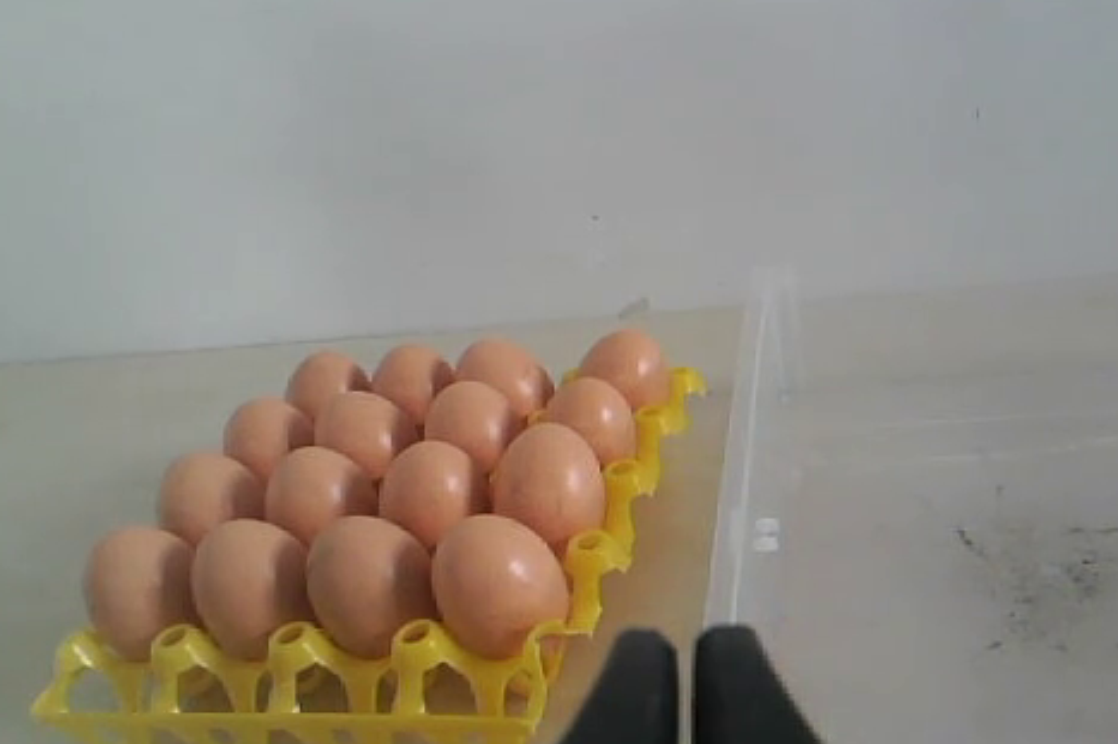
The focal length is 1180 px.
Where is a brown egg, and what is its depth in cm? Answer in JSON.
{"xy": [497, 582], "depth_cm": 39.8}
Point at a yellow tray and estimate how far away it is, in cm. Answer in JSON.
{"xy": [221, 706], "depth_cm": 43.1}
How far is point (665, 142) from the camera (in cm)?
66.5
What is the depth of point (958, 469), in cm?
51.4
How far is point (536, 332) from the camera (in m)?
0.732
